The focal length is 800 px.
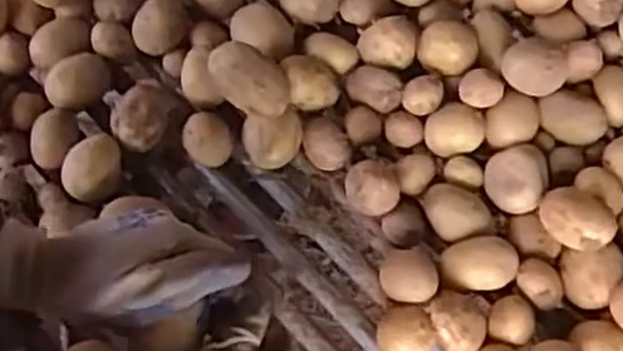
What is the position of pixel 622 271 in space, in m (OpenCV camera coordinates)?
(0.229, 0.071, 0.596)

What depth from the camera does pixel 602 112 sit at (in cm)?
64.7

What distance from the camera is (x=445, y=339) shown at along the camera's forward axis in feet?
1.876

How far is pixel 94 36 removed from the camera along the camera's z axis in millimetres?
684

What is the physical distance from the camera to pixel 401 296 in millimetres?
590

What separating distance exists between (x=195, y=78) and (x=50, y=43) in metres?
0.138

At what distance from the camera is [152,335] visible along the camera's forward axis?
47.0 cm

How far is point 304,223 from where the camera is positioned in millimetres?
647

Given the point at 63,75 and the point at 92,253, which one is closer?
the point at 92,253

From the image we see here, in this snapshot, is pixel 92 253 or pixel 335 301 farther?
pixel 335 301

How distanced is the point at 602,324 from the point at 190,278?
1.022ft

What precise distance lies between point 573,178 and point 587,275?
77 millimetres

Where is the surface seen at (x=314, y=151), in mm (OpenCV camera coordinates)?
(2, -20, 646)

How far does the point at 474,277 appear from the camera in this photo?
59.6 centimetres

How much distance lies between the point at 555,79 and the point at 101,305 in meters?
0.391

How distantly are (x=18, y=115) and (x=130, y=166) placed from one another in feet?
0.332

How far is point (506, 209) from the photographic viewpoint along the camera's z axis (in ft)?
2.060

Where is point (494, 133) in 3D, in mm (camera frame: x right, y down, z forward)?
(147, -34, 647)

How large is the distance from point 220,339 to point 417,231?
21.1 cm

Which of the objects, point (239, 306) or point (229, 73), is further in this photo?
point (229, 73)

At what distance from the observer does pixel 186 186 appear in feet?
2.184
